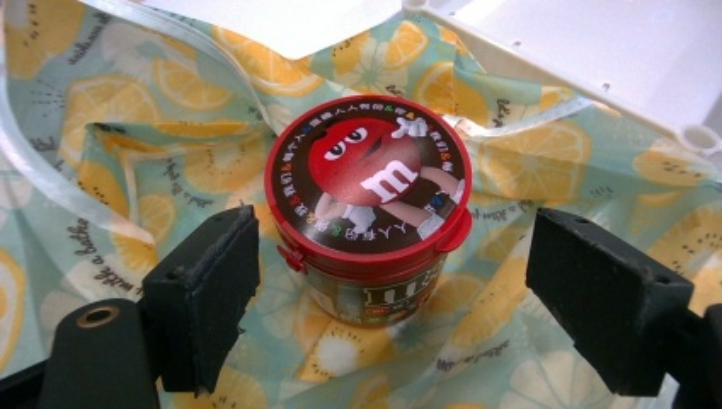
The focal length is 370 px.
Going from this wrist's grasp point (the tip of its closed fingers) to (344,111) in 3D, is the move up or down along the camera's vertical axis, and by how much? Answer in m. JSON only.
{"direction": "up", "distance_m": 0.040}

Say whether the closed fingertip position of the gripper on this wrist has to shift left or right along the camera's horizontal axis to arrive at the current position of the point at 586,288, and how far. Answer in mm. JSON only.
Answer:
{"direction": "right", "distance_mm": 38}

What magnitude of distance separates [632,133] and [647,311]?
0.363 ft

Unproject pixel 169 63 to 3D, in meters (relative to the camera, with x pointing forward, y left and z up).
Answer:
(0.189, 0.099, 0.073)

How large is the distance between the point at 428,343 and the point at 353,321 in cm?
3.4

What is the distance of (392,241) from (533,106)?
0.12 m

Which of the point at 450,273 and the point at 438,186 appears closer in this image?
the point at 438,186

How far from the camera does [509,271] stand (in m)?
0.12

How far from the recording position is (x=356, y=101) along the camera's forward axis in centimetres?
13.1

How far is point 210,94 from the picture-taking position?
0.21 metres

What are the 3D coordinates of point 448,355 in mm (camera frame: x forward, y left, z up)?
(110, -26, -45)

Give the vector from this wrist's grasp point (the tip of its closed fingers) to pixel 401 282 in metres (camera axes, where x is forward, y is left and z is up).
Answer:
(0.000, -0.003, -0.016)

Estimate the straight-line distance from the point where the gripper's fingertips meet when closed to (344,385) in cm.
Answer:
6.1

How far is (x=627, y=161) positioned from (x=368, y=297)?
0.352ft

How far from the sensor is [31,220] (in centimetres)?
11.2

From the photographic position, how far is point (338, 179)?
11.1 cm

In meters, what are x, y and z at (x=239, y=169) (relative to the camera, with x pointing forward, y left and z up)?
(0.205, 0.068, 0.020)

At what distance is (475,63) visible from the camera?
0.641 feet

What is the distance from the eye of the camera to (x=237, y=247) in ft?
0.27

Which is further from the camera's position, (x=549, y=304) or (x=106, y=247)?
(x=106, y=247)

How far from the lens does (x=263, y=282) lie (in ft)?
0.56

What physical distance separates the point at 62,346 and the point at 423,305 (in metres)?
0.13

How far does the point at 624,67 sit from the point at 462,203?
216 millimetres

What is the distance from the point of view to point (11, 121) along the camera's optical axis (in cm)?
11.2

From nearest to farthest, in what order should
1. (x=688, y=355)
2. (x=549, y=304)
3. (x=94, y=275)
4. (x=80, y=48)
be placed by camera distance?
(x=688, y=355), (x=549, y=304), (x=94, y=275), (x=80, y=48)

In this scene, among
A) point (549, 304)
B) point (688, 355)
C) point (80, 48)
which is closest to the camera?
point (688, 355)
